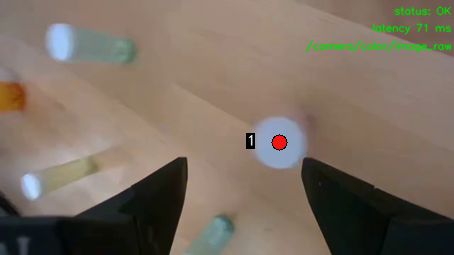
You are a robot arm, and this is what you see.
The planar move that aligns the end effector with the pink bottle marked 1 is 0.015 metres right and 0.008 metres up.
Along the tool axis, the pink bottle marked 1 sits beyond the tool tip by 0.011 metres.
